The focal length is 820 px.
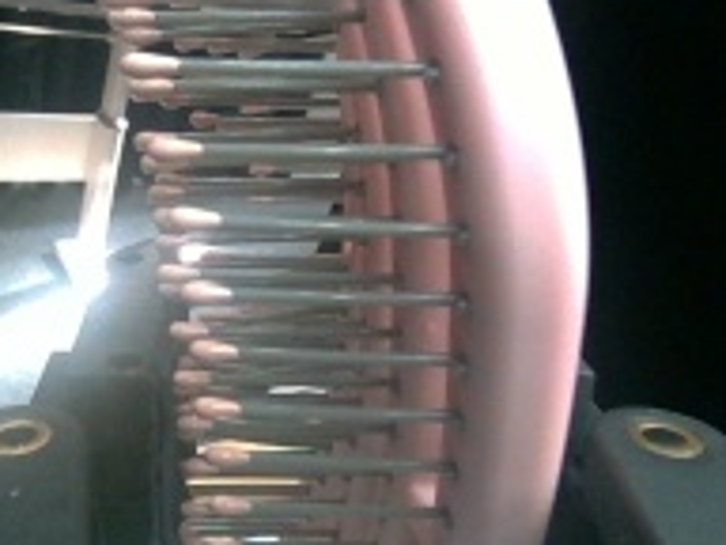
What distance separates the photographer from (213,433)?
82 millimetres

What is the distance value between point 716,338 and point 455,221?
1316 mm

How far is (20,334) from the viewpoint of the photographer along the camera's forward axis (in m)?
1.584

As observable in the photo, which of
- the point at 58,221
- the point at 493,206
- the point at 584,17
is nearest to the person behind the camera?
the point at 493,206

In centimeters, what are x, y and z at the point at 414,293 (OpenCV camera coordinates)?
(0.4, 0.2, 7.5)

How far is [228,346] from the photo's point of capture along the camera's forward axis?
8.1 cm

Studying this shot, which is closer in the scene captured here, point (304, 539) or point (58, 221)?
point (304, 539)

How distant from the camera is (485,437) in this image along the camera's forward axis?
7.5cm

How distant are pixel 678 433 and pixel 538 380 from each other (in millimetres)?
15

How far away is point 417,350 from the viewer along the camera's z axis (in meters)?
0.076

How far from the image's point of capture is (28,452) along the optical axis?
2.66 inches

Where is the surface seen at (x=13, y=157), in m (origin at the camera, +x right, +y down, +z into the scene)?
(-0.724, -0.241, 1.614)

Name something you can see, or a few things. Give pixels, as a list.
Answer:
- bristles [304,206]

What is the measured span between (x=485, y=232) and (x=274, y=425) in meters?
0.028

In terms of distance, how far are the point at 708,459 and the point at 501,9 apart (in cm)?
4.2

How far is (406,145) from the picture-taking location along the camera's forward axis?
0.073 metres

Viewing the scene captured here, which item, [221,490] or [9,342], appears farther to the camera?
[9,342]

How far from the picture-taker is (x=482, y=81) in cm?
7.0
